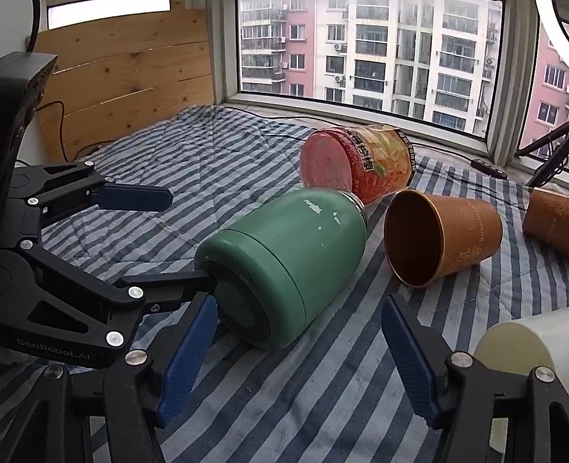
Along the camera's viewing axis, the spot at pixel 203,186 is 0.354 metres out.
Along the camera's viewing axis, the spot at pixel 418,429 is 0.129 metres out.
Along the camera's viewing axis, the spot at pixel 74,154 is 0.485 metres out.
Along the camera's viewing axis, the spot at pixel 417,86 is 0.523 metres out.
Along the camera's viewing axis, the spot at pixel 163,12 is 0.517 metres out.
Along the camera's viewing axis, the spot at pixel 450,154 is 0.480 metres out.
